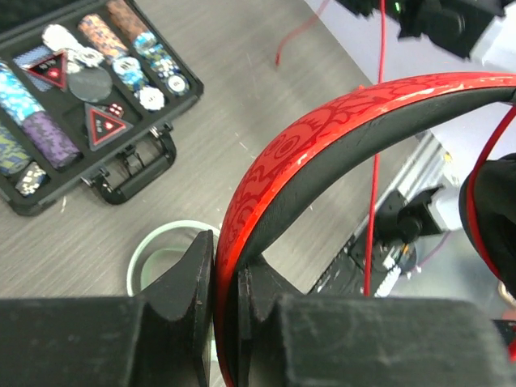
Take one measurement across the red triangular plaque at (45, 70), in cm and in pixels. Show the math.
Actual size ≈ 5.2 cm
Endpoints: (26, 70), (66, 70)
Apparent size = 66 - 26 = 40 px
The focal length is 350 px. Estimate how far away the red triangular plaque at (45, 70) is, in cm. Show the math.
Depth = focal length × actual size / apparent size = 350 × 5.2 / 40 = 45.5 cm
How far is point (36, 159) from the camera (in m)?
0.45
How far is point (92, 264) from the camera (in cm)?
49.6
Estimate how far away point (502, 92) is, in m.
0.09
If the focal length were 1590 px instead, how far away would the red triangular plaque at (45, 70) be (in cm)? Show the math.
Depth = focal length × actual size / apparent size = 1590 × 5.2 / 40 = 206.7 cm
